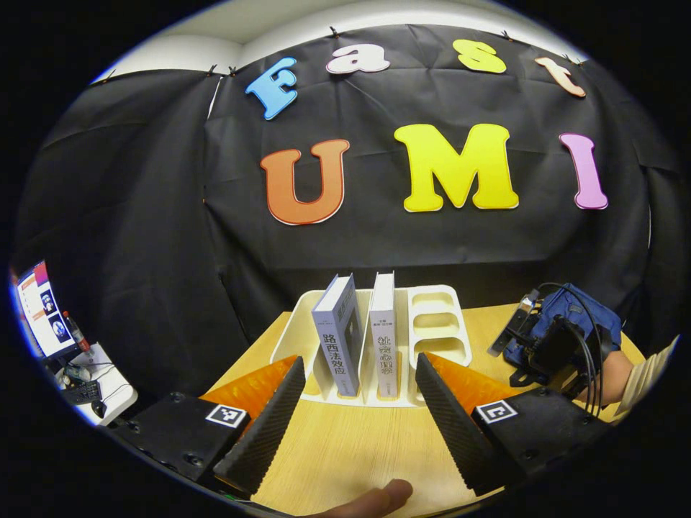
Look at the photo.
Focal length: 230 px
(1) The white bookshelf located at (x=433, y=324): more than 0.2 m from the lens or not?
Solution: yes
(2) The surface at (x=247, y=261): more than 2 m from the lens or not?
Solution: no
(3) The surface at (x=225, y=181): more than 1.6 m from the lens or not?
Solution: no
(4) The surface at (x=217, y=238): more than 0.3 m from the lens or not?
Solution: yes
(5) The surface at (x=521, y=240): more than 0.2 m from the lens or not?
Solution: yes
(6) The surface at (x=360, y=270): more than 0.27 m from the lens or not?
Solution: yes
